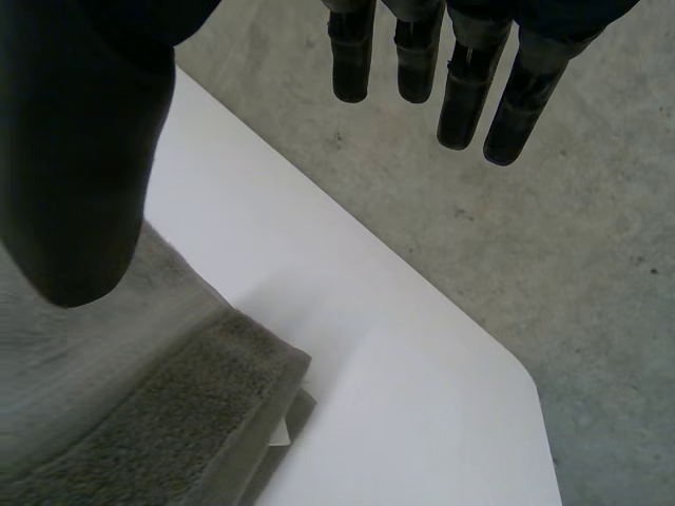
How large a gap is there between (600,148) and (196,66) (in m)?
0.58

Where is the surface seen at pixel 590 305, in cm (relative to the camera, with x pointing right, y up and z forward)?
(34.9, -7.6, 56.1)

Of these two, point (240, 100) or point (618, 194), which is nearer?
point (618, 194)

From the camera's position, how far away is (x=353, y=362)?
14.27 inches

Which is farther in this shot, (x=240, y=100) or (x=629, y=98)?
(x=240, y=100)

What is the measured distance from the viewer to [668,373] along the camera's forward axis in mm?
555

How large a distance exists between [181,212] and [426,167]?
13.59 inches

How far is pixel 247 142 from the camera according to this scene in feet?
1.94

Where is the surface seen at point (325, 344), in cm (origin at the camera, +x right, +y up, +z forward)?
(-0.7, -8.1, 35.8)

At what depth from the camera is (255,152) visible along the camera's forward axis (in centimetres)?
58.6

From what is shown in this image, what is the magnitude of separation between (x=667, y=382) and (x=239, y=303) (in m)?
0.59

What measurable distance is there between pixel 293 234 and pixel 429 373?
0.686ft

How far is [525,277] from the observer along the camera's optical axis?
0.58 m

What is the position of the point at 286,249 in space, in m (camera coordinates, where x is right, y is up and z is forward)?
(-0.050, 0.000, 0.437)

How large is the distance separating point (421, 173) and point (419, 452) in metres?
0.38

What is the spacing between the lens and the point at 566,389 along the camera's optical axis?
60.4 centimetres

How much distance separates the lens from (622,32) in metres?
0.47

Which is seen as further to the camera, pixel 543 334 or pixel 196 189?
pixel 543 334

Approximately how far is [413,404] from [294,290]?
14.8cm

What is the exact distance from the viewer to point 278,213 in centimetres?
48.8

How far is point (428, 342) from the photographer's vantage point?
477mm
